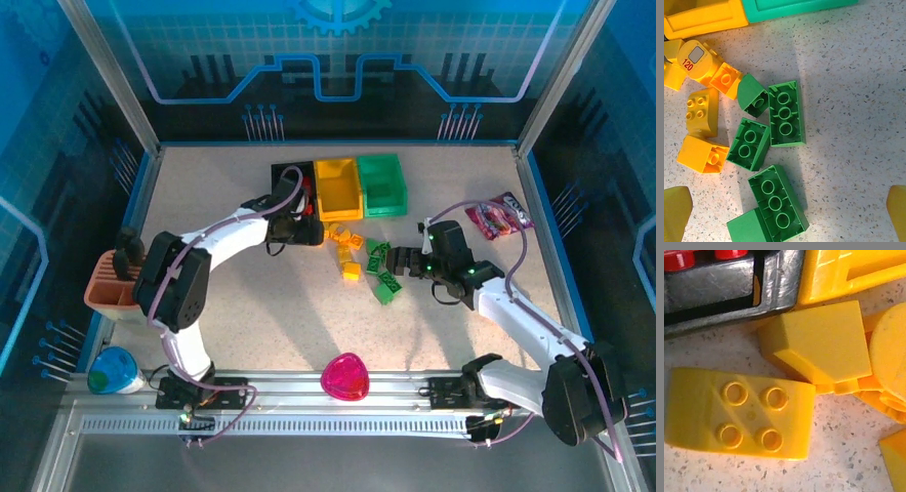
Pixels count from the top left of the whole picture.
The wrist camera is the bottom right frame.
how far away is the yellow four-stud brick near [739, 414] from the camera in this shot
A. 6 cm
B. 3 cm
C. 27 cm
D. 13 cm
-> D
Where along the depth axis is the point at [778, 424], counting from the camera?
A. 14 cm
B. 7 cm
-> A
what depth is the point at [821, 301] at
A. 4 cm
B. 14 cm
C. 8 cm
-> B
